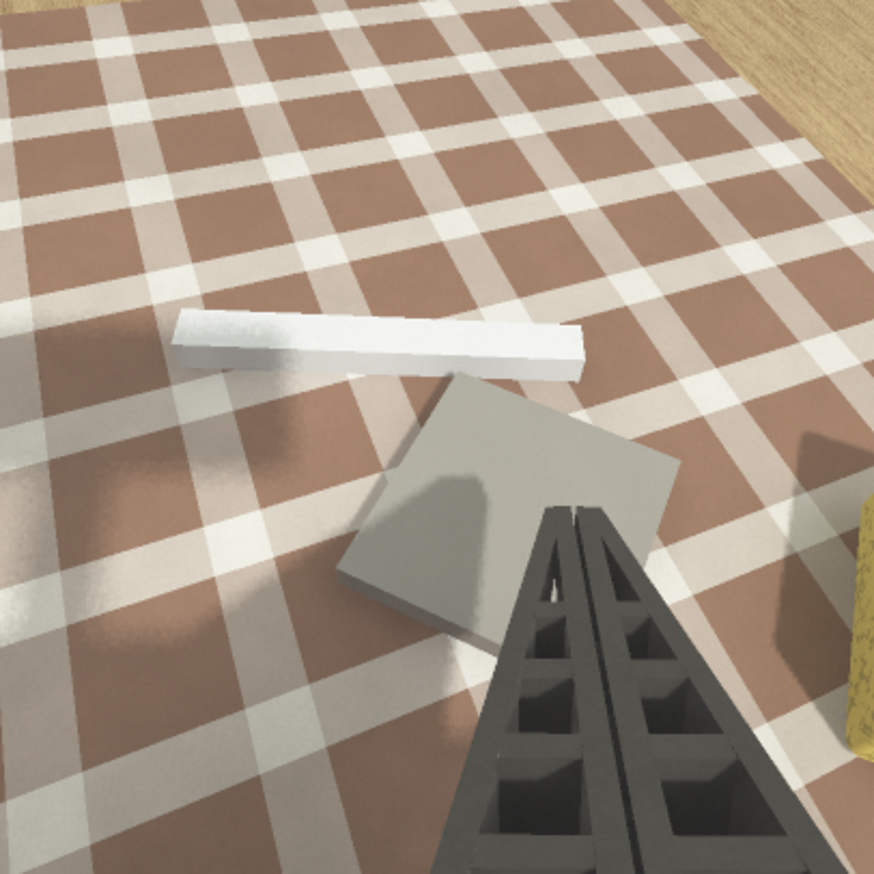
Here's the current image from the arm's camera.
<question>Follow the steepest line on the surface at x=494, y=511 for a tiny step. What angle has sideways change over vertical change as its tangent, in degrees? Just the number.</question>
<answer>90</answer>
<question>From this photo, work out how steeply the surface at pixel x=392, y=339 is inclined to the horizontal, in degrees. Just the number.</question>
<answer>0</answer>
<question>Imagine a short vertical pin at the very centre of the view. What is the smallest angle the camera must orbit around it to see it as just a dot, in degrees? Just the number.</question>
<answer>33</answer>
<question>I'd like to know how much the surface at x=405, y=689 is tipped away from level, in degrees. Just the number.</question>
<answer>0</answer>
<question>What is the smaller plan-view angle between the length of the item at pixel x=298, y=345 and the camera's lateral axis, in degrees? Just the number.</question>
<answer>1</answer>
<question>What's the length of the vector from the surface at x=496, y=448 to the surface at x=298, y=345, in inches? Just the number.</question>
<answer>2.2</answer>
